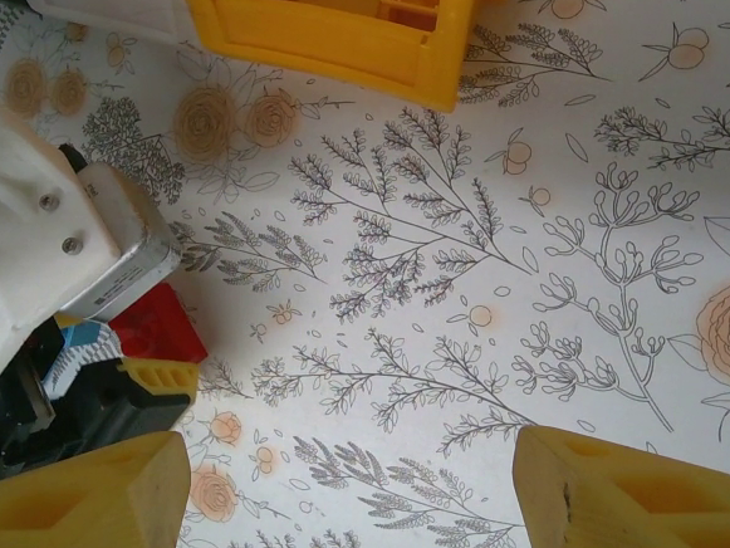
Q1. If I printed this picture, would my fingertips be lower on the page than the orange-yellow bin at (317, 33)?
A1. Yes.

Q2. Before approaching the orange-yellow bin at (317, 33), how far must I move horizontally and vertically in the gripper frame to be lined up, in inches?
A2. You'd move 0.4 in left and 2.9 in up.

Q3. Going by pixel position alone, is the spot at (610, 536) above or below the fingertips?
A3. In the frame, the spot at (610, 536) is below the fingertips.

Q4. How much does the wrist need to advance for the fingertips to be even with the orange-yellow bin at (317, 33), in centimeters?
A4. 14.0 cm along the approach axis.

